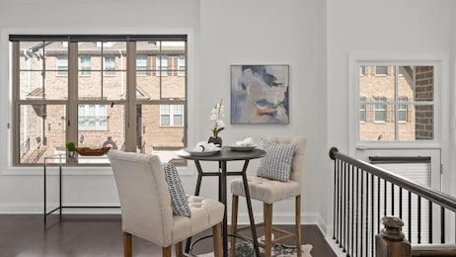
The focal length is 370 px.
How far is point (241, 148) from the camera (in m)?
2.827
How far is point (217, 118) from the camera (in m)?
2.949
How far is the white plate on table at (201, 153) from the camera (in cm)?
259.8
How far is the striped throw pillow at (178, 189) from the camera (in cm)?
217.6
